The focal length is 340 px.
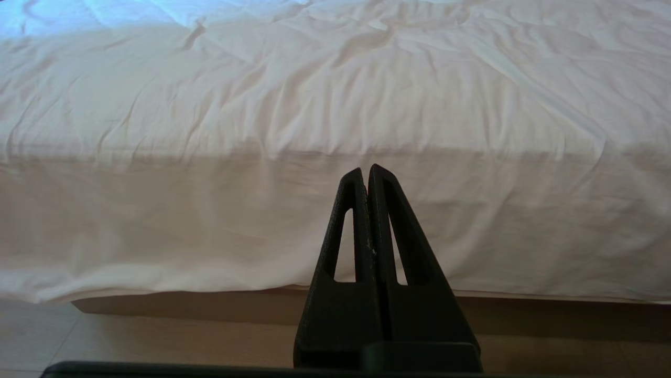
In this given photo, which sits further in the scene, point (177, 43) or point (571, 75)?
point (177, 43)

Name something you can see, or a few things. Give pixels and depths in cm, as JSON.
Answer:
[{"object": "overhanging white sheet", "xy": [262, 210], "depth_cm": 40.5}, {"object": "tan floor", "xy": [157, 341], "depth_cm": 75.4}]

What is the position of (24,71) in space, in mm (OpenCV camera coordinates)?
(-413, -162, 445)

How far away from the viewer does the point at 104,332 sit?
773 mm

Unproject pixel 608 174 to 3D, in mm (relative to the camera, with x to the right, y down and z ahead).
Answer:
(280, -19, 345)

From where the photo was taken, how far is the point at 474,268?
438 millimetres

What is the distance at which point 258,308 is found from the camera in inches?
28.62

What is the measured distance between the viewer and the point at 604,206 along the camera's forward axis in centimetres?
36.0

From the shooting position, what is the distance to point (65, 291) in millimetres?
512

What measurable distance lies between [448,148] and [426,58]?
146 mm

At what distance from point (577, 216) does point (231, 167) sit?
385mm

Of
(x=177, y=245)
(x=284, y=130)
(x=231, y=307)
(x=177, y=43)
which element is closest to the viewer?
(x=284, y=130)

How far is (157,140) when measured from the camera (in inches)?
14.53

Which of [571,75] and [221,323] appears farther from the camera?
[221,323]

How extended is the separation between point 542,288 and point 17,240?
745 mm

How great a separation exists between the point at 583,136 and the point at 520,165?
0.224ft

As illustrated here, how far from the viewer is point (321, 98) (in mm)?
381

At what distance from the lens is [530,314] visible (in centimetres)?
78.2
